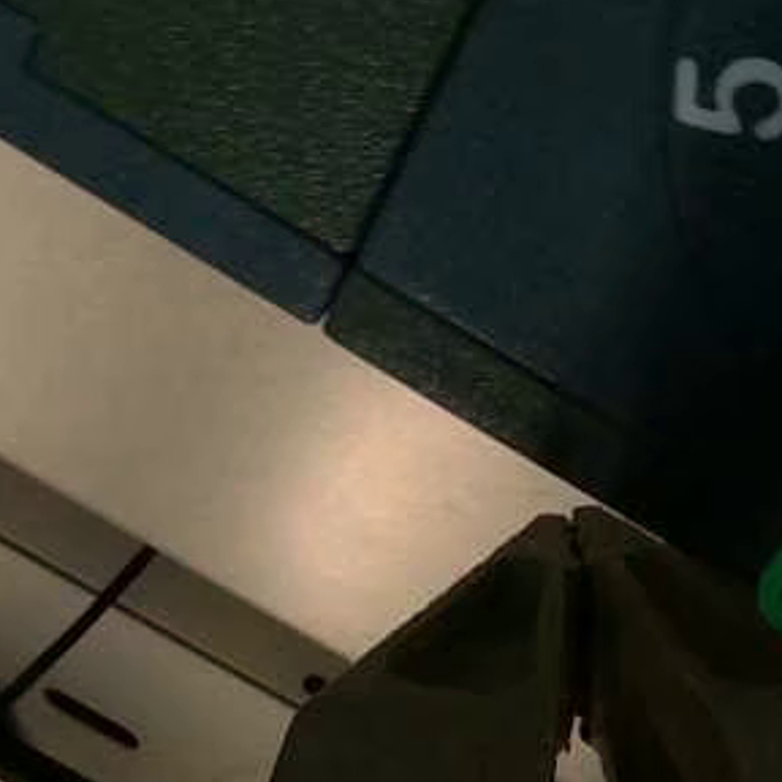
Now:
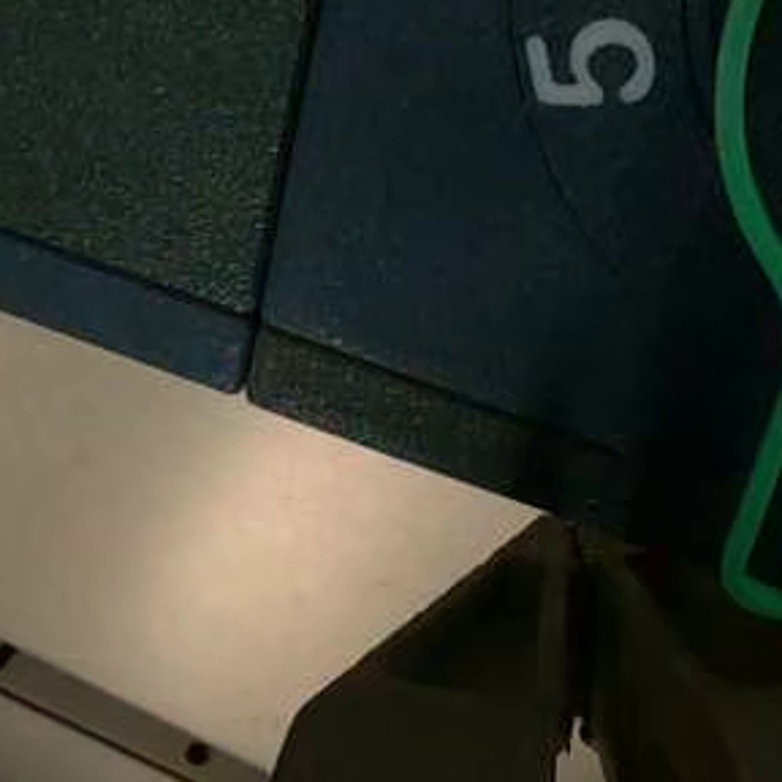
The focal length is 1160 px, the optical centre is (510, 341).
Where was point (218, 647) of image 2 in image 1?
[371, 558]
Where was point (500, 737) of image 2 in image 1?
on the gripper
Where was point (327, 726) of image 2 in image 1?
on the gripper
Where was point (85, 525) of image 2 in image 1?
[245, 423]
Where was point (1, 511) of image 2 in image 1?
[160, 407]
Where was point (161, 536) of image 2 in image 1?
[322, 437]
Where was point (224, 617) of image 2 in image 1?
[379, 526]
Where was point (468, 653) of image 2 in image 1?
on the gripper
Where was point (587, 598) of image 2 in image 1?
on the gripper
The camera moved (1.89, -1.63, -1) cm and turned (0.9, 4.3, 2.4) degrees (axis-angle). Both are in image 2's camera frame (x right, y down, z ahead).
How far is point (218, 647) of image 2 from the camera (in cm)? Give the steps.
Match in image 1: (371, 558)
Lens distortion: small
Corrected for the turn = (371, 558) rotated by (-0.9, -4.3, -2.4) degrees = (291, 587)
Parallax in x = 291 − 218 = 73 px
Pixels from centre = 291 − 510 = -219 px
Depth = (focal length × move right − pixels from centre × move ahead) ÷ parallax = (1160 × 1.89 − (-219) × (-1)) ÷ 73 = (2192.4 − 219) ÷ 73 = 1973.4 ÷ 73 = 27.0 cm
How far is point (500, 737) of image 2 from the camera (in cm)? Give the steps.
Match in image 1: it moves with the camera, so can't triangulate
Depth ≈ 8.0 cm
